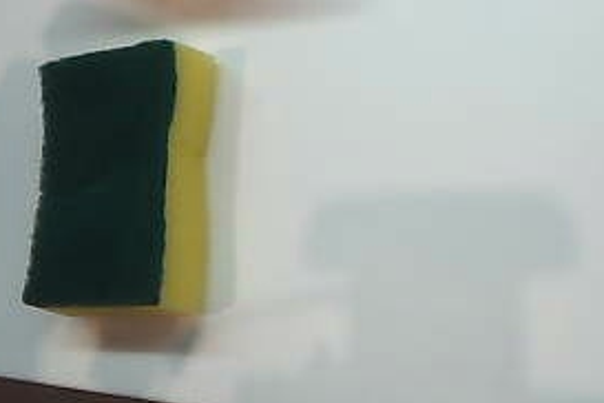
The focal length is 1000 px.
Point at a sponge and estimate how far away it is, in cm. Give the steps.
Pixel: (120, 180)
Opposite edges: (114, 311), (128, 48)
Size in pixels = sqrt((128 - 114)^2 + (311 - 48)^2) = 263 px
Real size ≈ 10.2 cm
Depth = focal length * real size / size in pixels = 1000 * 10.2 / 263 = 38.8 cm
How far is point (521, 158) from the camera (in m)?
0.33
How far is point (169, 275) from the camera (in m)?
0.37
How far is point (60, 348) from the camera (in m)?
0.43
